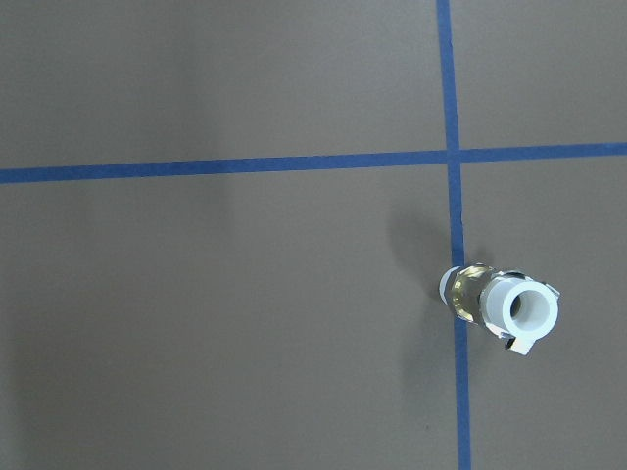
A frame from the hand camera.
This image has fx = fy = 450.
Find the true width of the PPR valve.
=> about 4.0 cm
